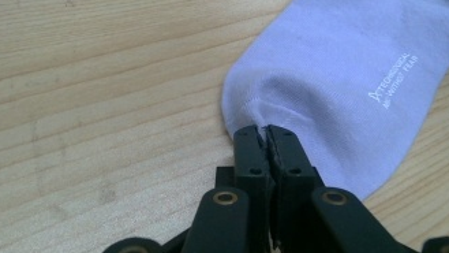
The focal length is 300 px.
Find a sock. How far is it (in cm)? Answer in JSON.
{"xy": [335, 77], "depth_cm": 12.1}
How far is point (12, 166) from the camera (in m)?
0.10
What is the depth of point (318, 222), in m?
0.07
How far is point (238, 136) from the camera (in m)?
0.09
